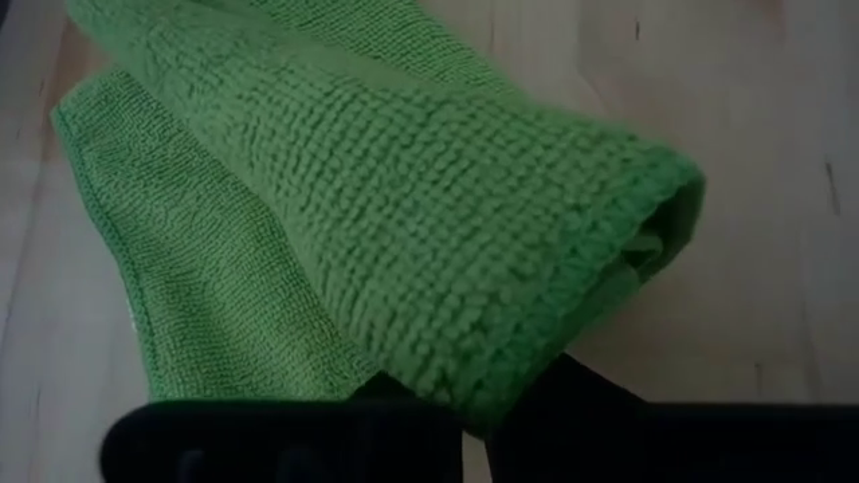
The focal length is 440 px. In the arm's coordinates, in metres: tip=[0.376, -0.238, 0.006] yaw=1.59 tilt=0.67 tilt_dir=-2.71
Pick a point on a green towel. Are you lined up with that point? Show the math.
Green towel: pixel (368, 219)
Going straight down, the gripper lands at: (472, 321)
Error right in the image ~ -0.012 m
Error up in the image ~ 0.016 m
Image right, in the arm's axes = (cos(yaw), sin(yaw)) = (cos(1.59), sin(1.59)) = (-0.019, 1.000)
Image up, in the arm's axes = (-sin(yaw), cos(yaw)) = (-1.000, -0.019)
Move = error right * image right + error up * image up = -0.012 * (-0.019, 1.000) + 0.016 * (-1.000, -0.019) = (-0.016, -0.012) m
New position = tip + move = (0.376, -0.238) + (-0.016, -0.012) = (0.360, -0.250) m
Length of the move = sqrt((-0.016)**2 + (-0.012)**2) = 0.02000 m
Lined up (within 0.02 m)? 0.02000 >= 0.02, so no
